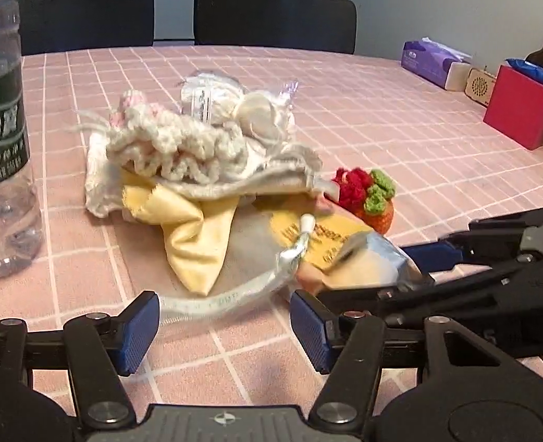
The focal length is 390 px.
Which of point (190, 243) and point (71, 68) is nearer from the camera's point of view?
point (190, 243)

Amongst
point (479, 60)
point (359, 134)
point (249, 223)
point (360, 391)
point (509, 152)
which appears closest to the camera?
point (360, 391)

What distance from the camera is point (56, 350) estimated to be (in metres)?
0.08

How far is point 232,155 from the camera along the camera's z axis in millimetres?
226

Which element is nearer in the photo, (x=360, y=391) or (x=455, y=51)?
(x=360, y=391)

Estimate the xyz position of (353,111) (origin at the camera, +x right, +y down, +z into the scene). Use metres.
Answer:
(0.114, -0.147, 0.511)

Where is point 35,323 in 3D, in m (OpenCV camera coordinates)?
(-0.120, 0.055, 0.169)

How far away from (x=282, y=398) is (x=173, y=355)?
0.186 ft

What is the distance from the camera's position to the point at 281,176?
0.714ft

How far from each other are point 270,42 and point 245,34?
0.198ft

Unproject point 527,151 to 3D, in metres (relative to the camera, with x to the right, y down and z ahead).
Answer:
(0.457, -0.114, 0.571)

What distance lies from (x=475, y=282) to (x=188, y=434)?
12.0 centimetres

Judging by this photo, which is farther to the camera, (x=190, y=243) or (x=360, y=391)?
(x=190, y=243)

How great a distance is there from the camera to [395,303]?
14.6 cm

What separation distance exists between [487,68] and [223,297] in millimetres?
874

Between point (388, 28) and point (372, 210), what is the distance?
96.3cm

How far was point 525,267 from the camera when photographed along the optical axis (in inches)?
5.12

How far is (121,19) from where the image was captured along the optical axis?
0.62 metres

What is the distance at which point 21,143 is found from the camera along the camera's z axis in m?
0.17

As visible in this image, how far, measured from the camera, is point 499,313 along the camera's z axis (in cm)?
10.8

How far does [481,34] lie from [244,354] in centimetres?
91.4

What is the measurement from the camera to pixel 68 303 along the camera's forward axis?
0.609 feet

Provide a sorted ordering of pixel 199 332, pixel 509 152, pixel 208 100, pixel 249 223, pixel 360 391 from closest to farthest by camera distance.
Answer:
pixel 360 391
pixel 199 332
pixel 249 223
pixel 208 100
pixel 509 152
